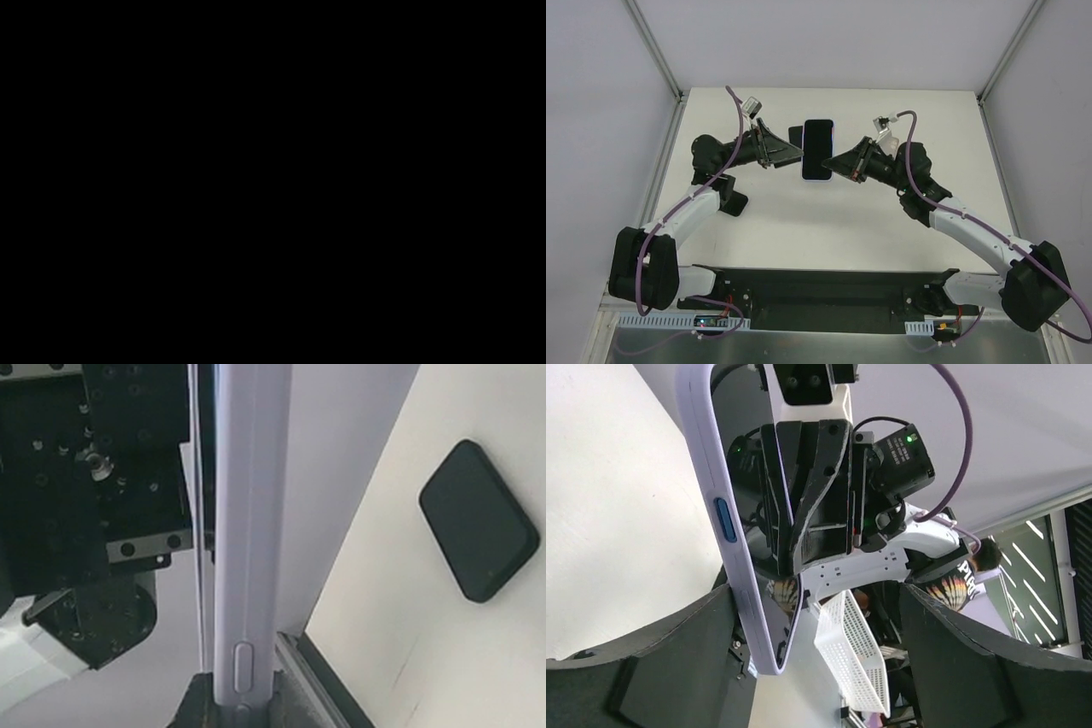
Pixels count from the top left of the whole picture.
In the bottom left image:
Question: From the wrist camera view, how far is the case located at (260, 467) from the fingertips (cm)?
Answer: 6.7 cm

